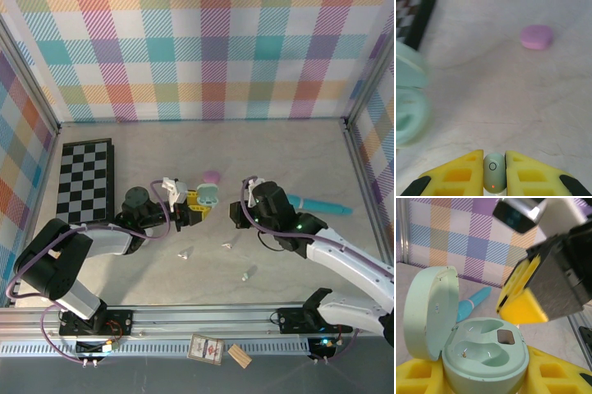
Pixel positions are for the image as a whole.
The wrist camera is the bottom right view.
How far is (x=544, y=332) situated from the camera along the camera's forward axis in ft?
1.472

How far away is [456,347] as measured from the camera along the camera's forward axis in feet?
0.233

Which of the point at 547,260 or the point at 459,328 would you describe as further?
the point at 547,260

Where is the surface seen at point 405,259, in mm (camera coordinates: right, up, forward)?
(-417, 173, 733)

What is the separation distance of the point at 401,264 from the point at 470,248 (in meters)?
0.304

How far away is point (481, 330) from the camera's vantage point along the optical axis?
9.4 cm

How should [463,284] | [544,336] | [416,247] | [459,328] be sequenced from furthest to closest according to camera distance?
[416,247]
[463,284]
[544,336]
[459,328]

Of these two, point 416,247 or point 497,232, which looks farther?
point 416,247

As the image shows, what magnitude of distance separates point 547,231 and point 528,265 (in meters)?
0.042

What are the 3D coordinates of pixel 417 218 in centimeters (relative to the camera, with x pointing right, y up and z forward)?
(-32.9, 33.6, 67.0)

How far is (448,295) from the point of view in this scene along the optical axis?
92 mm

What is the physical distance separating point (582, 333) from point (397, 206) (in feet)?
2.691

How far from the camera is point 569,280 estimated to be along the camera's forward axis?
0.136m

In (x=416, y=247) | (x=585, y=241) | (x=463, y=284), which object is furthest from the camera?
(x=416, y=247)

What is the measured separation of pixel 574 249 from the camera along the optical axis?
136mm

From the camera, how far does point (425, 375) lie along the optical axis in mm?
66

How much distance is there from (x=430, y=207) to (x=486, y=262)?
1.054ft

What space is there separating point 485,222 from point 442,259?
0.851 ft

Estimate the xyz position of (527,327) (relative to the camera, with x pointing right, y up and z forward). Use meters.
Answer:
(0.093, -0.089, 0.451)

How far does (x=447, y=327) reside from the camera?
0.089 metres

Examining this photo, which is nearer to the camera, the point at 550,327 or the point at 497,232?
the point at 550,327

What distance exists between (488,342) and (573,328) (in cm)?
49.7

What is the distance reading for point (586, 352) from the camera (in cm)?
40.8
